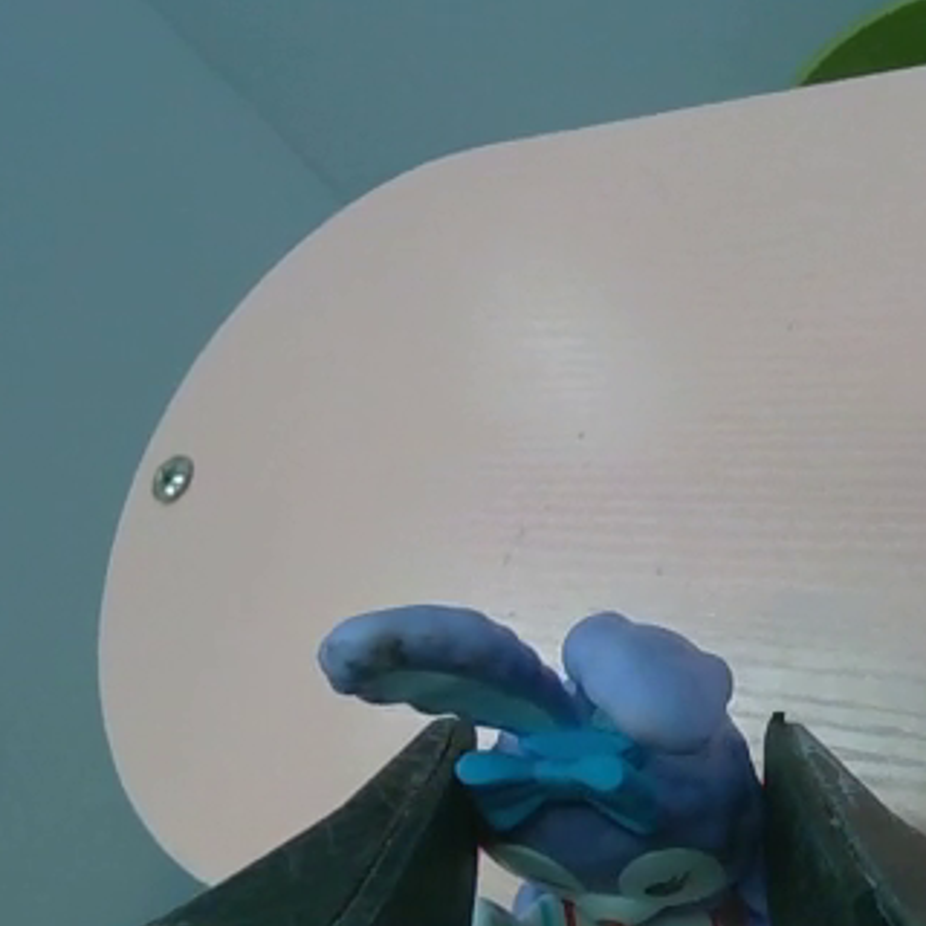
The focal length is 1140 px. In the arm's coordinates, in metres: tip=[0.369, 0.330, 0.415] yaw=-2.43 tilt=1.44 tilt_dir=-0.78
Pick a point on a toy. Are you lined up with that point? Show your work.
Toy: at (620, 797)
Going straight down, the gripper lands at: (732, 826)
Gap right in the image ≈ 0.010 m (measured parallel to the ground, though from here the point appears left of the landing spot)
Gap up in the image ≈ -0.015 m (measured parallel to the ground, though from here the point appears above the landing spot)
Image right, in the arm's axes = (cos(yaw), sin(yaw)) = (cos(-2.43), sin(-2.43)) = (-0.757, -0.653)
Image up, in the arm's axes = (-sin(yaw), cos(yaw)) = (0.653, -0.757)
Move = gap right · image right + gap up · image up = 0.010 · (-0.757, -0.653) + (-0.015) · (0.653, -0.757) = (-0.017, 0.005) m
Target = tip + move = (0.369, 0.330) + (-0.017, 0.005) = (0.352, 0.335) m
Length of the move = √((-0.017)² + 0.005²) = 0.018 m
Lined up (within 0.02 m)? 0.018 < 0.02, so yes
